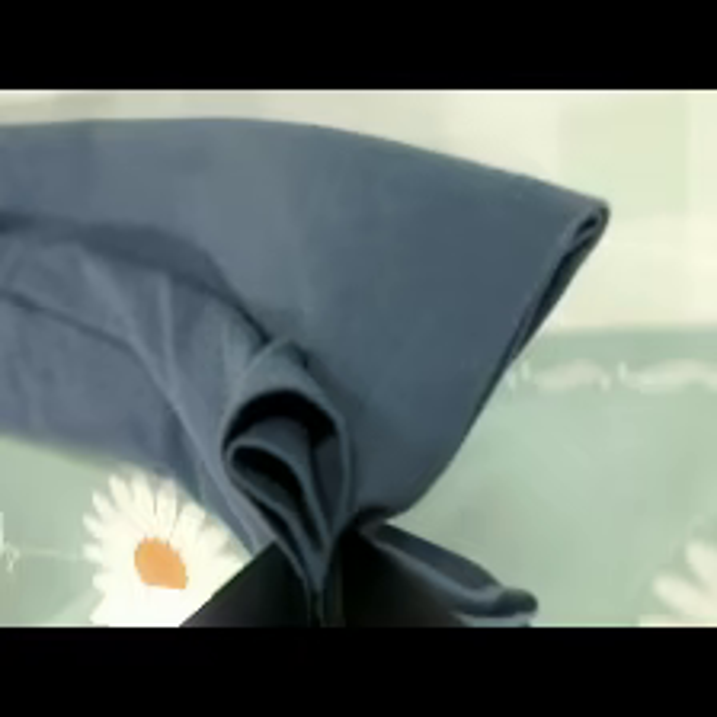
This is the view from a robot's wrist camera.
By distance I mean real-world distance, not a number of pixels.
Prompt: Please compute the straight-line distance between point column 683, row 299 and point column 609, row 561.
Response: The distance is about 111 mm.

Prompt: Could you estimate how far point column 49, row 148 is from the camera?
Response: The camera is 345 mm from point column 49, row 148.

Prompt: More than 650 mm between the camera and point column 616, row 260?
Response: No.

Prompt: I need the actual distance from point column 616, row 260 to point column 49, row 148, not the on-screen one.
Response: About 255 mm, straight-line.

